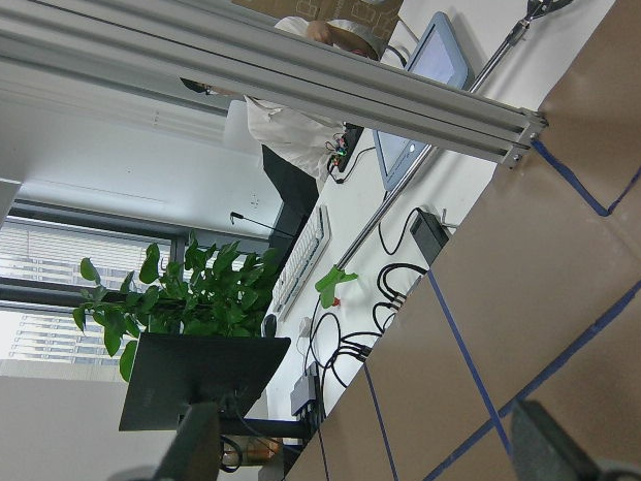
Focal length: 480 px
What's the camera depth reading for the point at column 213, row 303? A rough figure will do. 298 cm
Give me the depth of the point at column 370, row 383. A rough figure will do. 83 cm
The point at column 371, row 414 is how far from the camera? A rough figure will do. 81 cm
